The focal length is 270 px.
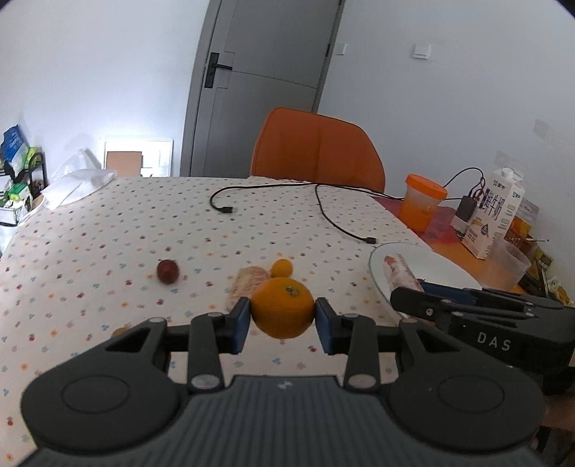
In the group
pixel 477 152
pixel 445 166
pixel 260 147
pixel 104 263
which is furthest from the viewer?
pixel 445 166

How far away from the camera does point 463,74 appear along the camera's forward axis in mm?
731

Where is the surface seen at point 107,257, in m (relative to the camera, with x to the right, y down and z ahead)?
(-0.208, 0.021, 0.264)

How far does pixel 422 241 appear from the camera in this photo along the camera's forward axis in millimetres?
481

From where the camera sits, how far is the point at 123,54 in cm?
107.2

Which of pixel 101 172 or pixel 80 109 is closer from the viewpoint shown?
pixel 101 172

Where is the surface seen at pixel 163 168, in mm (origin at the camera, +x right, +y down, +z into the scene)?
(-784, -462, 1561)

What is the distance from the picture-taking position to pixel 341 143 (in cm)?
85.2

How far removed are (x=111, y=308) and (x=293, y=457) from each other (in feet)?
0.791

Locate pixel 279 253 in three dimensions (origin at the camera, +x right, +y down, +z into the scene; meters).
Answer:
(-0.008, 0.018, 0.353)

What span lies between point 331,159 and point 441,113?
55.3cm

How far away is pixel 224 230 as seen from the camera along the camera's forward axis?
14.68 inches

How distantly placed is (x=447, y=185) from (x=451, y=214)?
0.706 ft

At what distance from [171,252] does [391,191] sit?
1133 mm

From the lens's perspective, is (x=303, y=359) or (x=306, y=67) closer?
(x=303, y=359)

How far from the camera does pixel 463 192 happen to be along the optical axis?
0.845 meters

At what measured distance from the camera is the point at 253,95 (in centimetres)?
153.3

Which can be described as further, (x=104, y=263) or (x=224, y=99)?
(x=224, y=99)

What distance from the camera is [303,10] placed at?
128.0 cm

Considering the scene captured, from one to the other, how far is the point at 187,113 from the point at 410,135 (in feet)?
4.167

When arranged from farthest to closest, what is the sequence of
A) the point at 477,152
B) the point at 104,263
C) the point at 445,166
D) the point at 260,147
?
the point at 445,166
the point at 477,152
the point at 260,147
the point at 104,263

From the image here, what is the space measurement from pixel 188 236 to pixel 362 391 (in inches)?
12.74

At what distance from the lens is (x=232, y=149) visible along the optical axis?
1.688 meters
